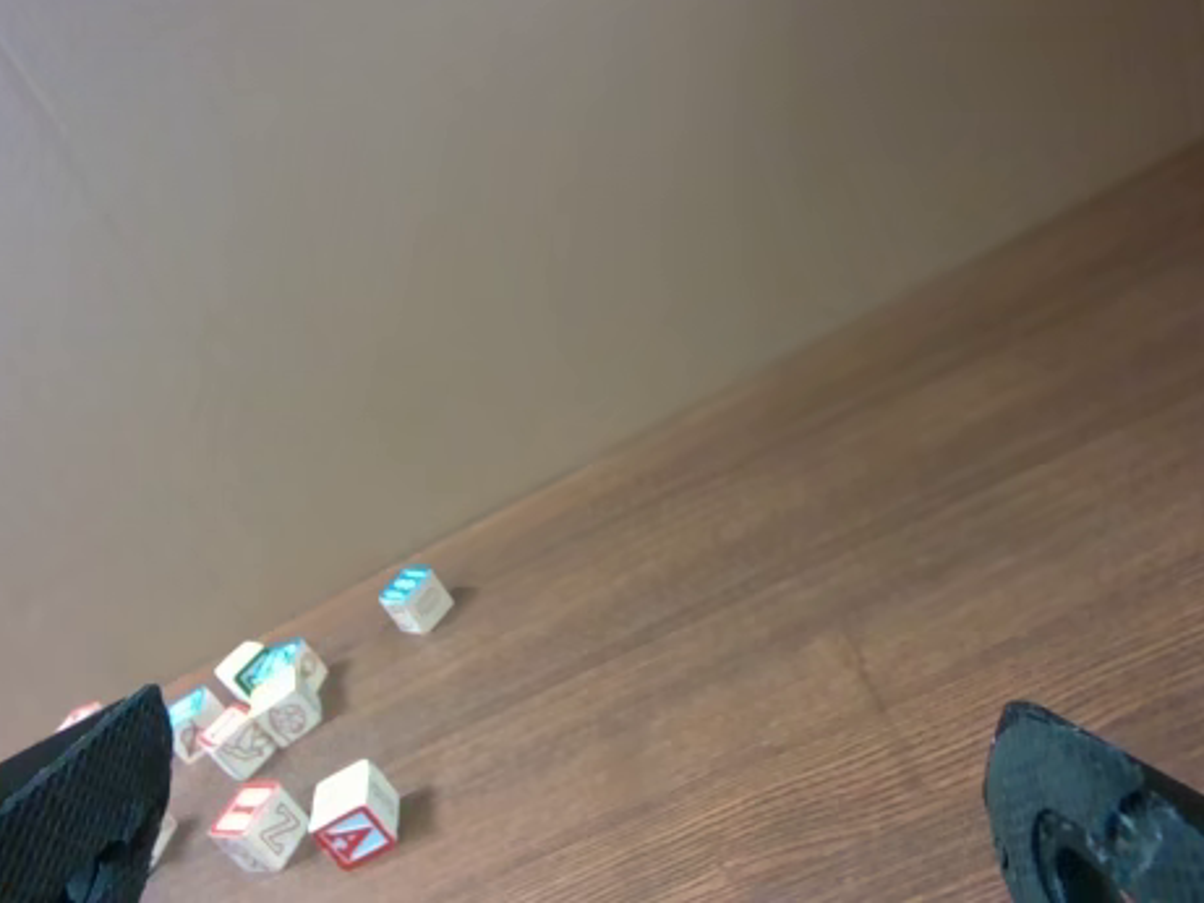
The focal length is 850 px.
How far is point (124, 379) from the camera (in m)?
0.59
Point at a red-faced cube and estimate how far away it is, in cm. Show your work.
Location: (359, 807)
Endpoints: (331, 776), (378, 854)
Size in pixels = sqrt((378 - 331)^2 + (854 - 776)^2) = 91 px
True size ≈ 4.1 cm
Distance = focal length * true size / size in pixels = 850 * 4.1 / 91 = 38.3 cm
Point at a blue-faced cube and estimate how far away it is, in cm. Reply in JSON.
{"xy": [416, 598], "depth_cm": 54.0}
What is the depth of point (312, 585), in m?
0.67
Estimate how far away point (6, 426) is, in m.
0.60
